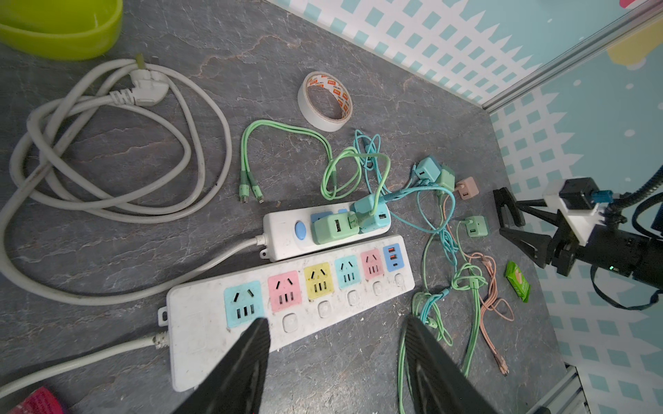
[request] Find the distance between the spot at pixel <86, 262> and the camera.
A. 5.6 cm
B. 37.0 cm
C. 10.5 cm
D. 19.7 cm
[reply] D.
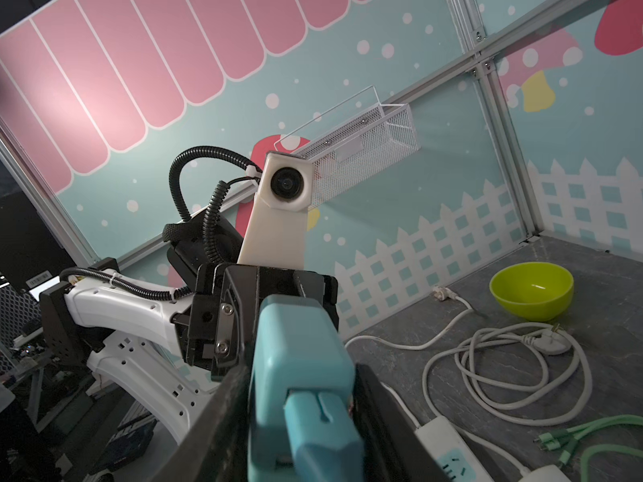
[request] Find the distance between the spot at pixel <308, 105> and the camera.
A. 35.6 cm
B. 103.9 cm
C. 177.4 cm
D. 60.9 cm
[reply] D.
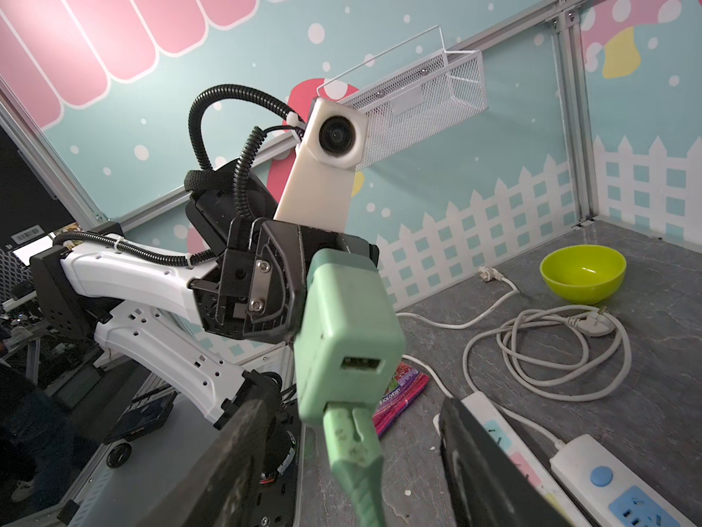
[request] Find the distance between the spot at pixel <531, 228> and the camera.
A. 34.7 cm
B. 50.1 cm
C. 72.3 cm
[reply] C.
